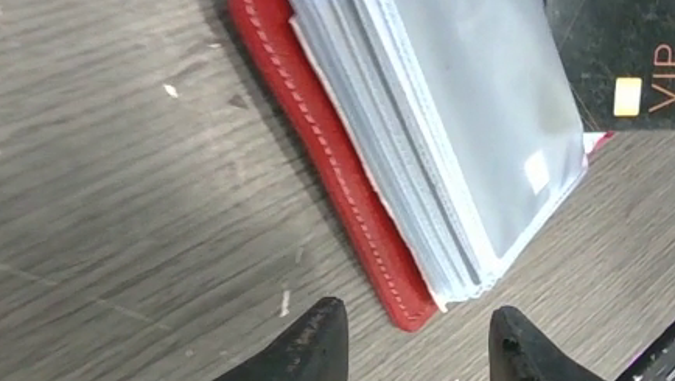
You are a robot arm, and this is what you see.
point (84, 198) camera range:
5 inches
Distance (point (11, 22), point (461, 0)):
4 inches
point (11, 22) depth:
5 inches
